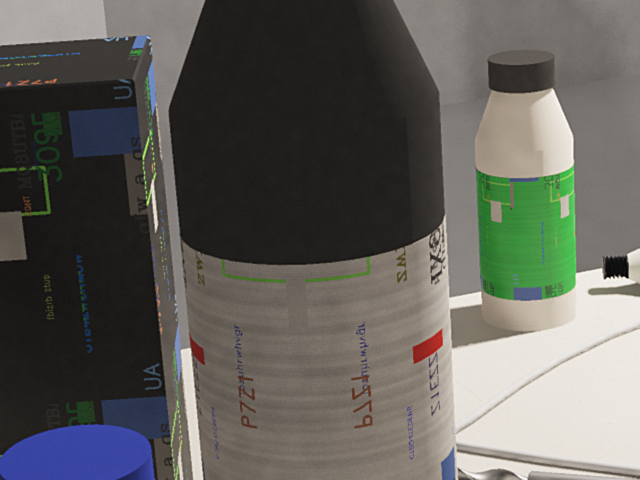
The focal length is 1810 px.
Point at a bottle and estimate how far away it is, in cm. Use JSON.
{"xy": [525, 197], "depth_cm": 81.3}
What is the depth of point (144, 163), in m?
0.589
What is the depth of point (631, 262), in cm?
86.7
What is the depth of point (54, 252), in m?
0.592
